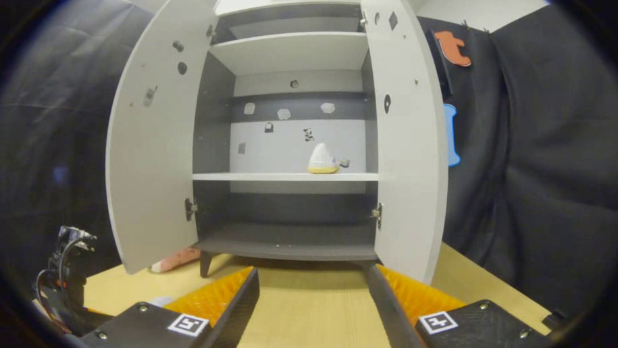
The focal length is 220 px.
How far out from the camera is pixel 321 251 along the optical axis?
451mm

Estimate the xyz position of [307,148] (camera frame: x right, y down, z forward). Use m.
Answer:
(-0.005, -0.101, 0.765)

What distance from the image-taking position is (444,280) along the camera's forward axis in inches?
18.30

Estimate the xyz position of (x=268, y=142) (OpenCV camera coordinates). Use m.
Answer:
(-0.147, -0.129, 0.770)

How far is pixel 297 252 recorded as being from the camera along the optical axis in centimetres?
44.8

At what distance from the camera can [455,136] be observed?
77.9cm

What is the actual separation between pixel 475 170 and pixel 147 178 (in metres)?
1.149

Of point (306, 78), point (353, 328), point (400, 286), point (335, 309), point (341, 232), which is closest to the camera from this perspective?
point (400, 286)

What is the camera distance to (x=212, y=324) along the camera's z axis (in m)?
0.070

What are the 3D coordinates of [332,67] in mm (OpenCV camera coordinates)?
(87, -455, 724)

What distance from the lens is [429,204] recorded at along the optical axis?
226 mm

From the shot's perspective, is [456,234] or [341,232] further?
[456,234]

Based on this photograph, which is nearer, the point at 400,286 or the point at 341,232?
the point at 400,286

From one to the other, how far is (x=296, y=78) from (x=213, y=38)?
14.36 inches

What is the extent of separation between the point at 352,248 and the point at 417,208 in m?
0.245

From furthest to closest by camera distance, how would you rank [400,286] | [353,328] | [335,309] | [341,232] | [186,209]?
[341,232], [186,209], [335,309], [353,328], [400,286]

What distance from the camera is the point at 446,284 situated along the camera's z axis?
0.441 metres

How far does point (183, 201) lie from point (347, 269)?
18.82 inches

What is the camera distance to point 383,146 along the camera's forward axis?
1.388 ft

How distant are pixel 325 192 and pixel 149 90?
622 mm

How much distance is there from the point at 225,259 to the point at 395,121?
0.630m

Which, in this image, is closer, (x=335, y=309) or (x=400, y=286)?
(x=400, y=286)

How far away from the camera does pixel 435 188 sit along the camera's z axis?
214 millimetres
